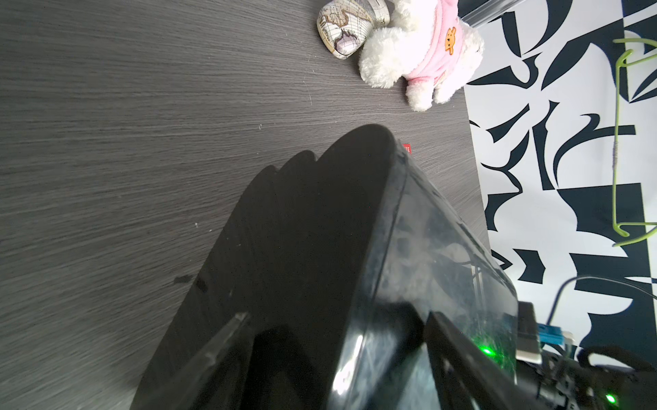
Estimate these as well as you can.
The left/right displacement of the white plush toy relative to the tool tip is 15.2 cm to the right.
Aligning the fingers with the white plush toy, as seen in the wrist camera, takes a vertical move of 12.1 cm up.
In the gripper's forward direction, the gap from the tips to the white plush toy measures 37.3 cm.
